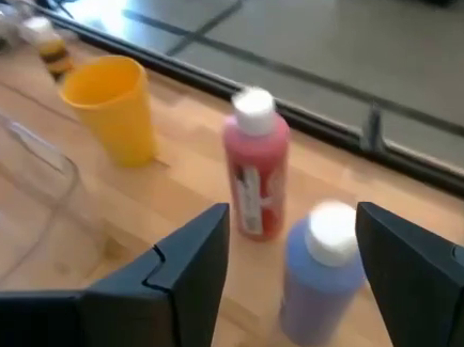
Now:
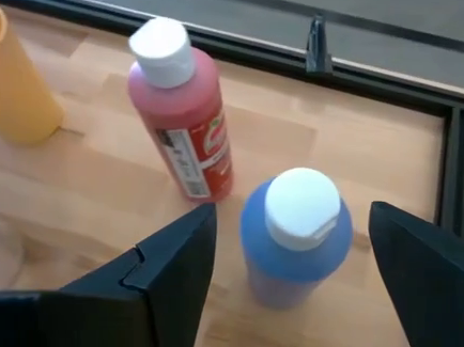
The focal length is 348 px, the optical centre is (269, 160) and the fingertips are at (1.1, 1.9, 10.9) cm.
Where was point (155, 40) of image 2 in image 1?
[250, 100]
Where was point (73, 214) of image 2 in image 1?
[148, 226]
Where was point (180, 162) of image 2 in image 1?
[245, 196]
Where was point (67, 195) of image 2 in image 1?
[147, 211]
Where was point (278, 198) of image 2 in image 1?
[318, 219]
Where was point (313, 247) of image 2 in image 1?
[338, 265]
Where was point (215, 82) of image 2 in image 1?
[286, 140]
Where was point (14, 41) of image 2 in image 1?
[144, 89]
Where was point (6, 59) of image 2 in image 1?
[135, 101]
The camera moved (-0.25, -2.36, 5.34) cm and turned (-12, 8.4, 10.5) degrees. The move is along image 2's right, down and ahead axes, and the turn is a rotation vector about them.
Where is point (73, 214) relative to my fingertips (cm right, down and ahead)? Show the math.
Same point in image 1: (148, 226)
Lens distortion: small
With the camera's turn undone = (148, 226) rotated by (12, -8.4, -10.5) degrees = (100, 181)
Shift in y = 181 - 214 = -33 px
Pixels from centre = 181 - 160 = 21 px
Depth = (focal length × move down - pixels from centre × move ahead) / shift = (348 × (-2.36) - 21 × 5.34) / (-33) = (-821.28 - 112.14) / (-33) = -933.42 / (-33) = 28.3 cm
Right of the camera ≈ -16.1 cm
Down from the camera ≈ 4.4 cm
Offset = (right, down, depth) - fingertips = (-16.1, 4.4, 28.3) - (1.1, 1.9, 10.9) = (-17.2, 2.5, 17.4) cm
Is that point where the fingertips would close? no
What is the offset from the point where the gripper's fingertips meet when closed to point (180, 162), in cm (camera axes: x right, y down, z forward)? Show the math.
Same point in image 1: (245, 196)
Lens distortion: small
With the camera's turn undone = (245, 196) rotated by (12, -8.4, -10.5) degrees = (193, 132)
Shift in y = 132 - 162 = -30 px
Pixels from centre = 132 - 160 = -28 px
Depth = (focal length × move down - pixels from centre × move ahead) / shift = (348 × (-2.36) - (-28) × 5.34) / (-30) = (-821.28 - (-149.52)) / (-30) = -671.76 / (-30) = 22.4 cm
Right of the camera = (x - centre x) × depth / focal length = (180 - 269) × 22.4 / 348 = -5.7 cm
Down from the camera = (y - centre y) × depth / focal length = (162 - 160) × 22.4 / 348 = 0.1 cm
Offset = (right, down, depth) - fingertips = (-5.7, 0.1, 22.4) - (1.1, 1.9, 10.9) = (-6.8, -1.8, 11.5) cm
Is that point where the fingertips would close? no
